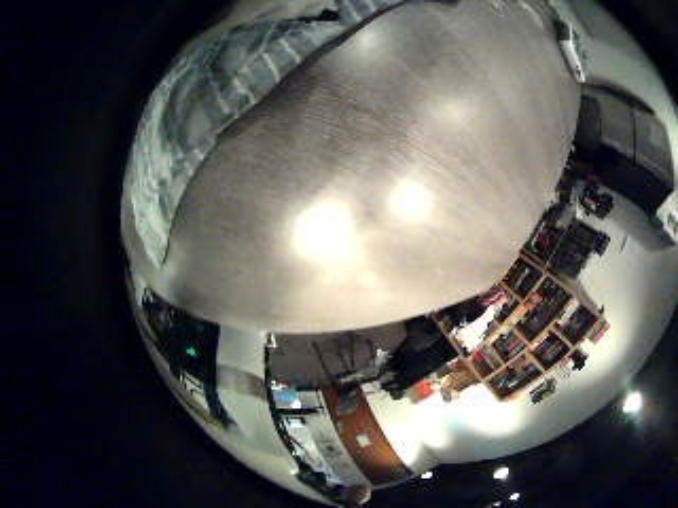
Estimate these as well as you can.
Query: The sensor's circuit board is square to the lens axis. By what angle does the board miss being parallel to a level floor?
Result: 38 deg
